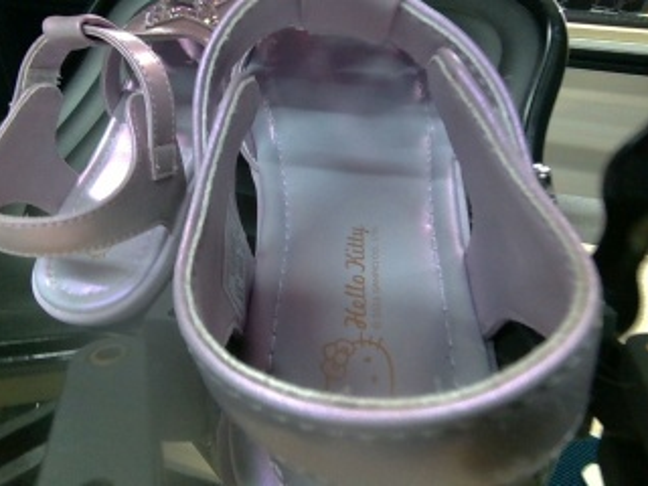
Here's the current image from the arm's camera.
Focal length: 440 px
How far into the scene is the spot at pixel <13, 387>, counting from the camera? 15.0 cm
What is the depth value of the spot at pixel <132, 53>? 13.7 cm
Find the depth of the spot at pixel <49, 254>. 12.8 cm
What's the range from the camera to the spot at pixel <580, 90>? 140.1 cm
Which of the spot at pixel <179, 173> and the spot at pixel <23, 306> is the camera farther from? the spot at pixel <23, 306>
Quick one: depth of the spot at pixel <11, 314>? 17.1 cm
